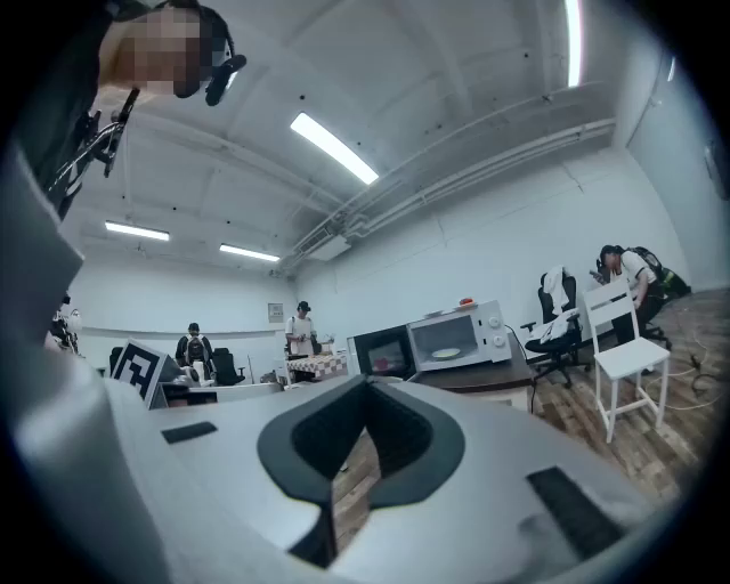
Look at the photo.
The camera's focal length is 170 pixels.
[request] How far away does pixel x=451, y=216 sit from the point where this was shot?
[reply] 256.7 centimeters
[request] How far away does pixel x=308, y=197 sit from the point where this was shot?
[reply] 266.4 centimeters
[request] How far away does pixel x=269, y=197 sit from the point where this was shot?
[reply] 263.3 centimeters
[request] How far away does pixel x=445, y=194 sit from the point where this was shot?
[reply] 233.1 centimeters
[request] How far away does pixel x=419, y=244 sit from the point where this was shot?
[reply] 290.1 centimeters
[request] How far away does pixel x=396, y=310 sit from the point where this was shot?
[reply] 306.0 centimeters
